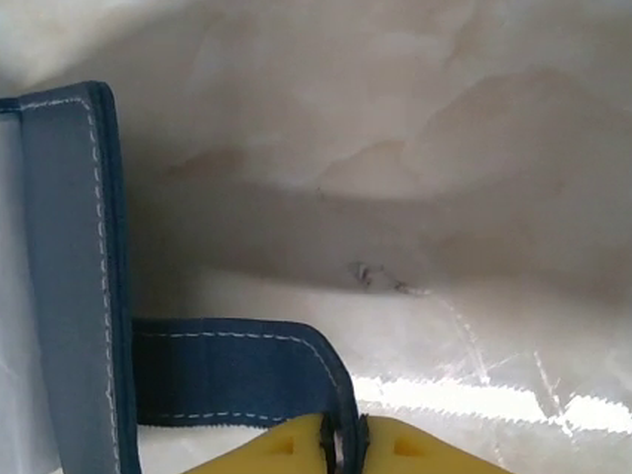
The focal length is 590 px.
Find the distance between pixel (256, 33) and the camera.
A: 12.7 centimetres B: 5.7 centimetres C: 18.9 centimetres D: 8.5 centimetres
A
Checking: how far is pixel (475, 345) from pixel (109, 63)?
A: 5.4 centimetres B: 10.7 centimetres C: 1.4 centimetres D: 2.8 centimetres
B
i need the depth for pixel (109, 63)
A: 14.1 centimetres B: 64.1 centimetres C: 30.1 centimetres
A
